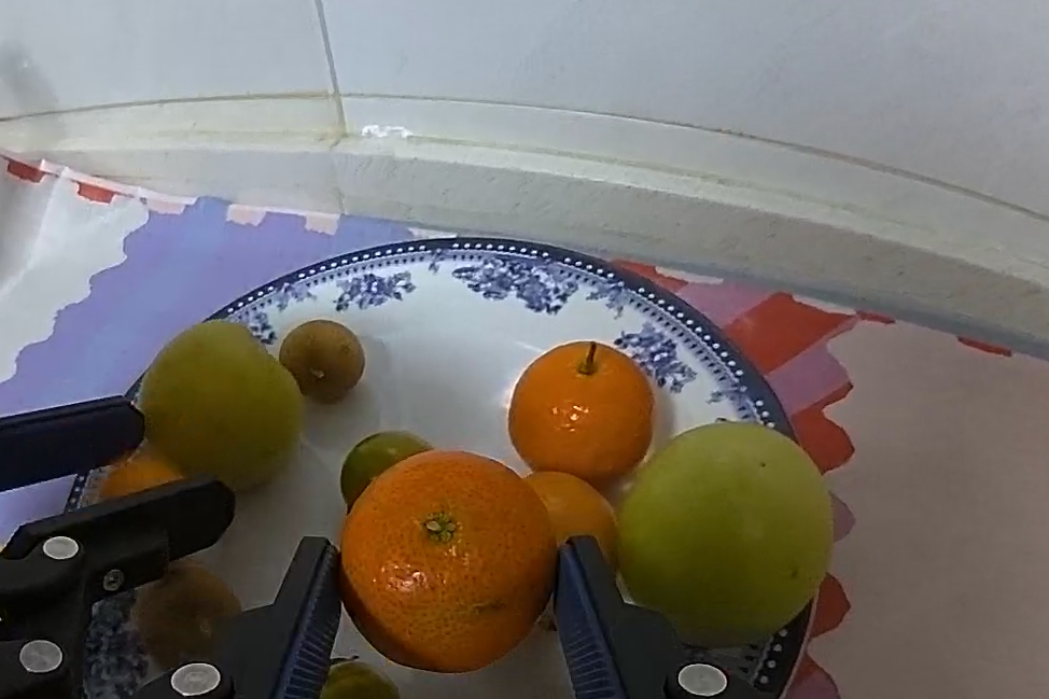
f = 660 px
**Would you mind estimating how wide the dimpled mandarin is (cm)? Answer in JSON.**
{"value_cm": 3.8}

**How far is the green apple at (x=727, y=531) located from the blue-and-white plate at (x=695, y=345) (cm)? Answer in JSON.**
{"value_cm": 9.6}

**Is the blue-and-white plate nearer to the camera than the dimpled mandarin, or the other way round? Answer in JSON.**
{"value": "dimpled mandarin"}

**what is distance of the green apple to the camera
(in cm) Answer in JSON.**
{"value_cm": 11.9}

